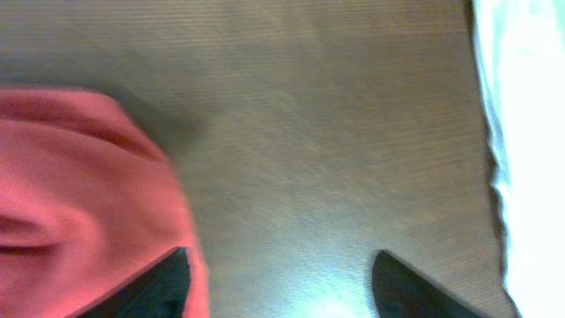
| the white garment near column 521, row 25 forward separation from the fingertips along the gripper's pointing direction | 18.7 centimetres |
| the white garment left-right relation to gripper | Right |
| the white garment vertical offset from gripper line, gripper frame | 7.4 centimetres up |
